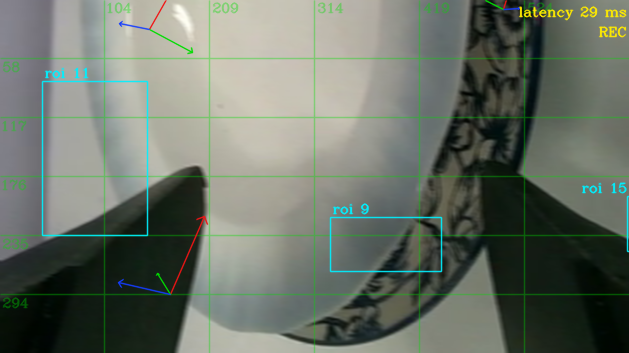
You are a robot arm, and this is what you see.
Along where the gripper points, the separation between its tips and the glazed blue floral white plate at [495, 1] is 0.040 meters.
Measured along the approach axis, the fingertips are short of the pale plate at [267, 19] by 0.094 meters.
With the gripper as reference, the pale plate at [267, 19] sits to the left.
